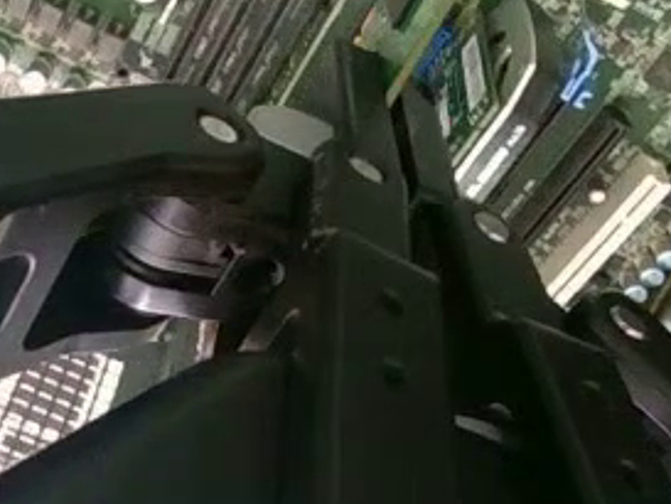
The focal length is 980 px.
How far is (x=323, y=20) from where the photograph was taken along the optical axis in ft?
0.967

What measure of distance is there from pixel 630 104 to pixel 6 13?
0.200m

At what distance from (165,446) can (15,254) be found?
30 mm

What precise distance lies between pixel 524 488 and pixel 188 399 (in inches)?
1.29

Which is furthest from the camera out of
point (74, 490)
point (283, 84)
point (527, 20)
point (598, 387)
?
point (283, 84)

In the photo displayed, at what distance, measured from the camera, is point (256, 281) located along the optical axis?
11.8 cm

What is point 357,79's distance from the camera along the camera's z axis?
151 millimetres

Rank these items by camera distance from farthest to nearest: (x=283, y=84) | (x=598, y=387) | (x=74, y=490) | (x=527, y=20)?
1. (x=283, y=84)
2. (x=527, y=20)
3. (x=598, y=387)
4. (x=74, y=490)

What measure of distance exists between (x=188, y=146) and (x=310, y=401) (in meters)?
0.039

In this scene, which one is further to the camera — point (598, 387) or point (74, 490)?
point (598, 387)

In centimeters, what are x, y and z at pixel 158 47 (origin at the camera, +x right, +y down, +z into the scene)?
(-5.7, -6.5, 30.6)

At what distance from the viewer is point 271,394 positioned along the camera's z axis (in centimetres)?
8.7

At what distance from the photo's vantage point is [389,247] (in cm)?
11.1

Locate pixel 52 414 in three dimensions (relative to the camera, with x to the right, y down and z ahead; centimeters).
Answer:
(-9.2, 5.2, 32.0)

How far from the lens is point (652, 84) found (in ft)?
0.991

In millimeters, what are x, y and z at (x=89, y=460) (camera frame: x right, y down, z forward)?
(-18, 15, 73)

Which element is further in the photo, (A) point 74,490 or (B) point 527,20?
(B) point 527,20

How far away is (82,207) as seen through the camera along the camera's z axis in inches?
3.83

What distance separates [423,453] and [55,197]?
0.042 m

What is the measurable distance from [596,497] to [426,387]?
0.017 metres

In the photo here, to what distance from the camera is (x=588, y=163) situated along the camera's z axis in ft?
1.026

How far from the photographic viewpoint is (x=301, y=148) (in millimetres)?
131

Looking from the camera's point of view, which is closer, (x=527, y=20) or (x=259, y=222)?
(x=259, y=222)
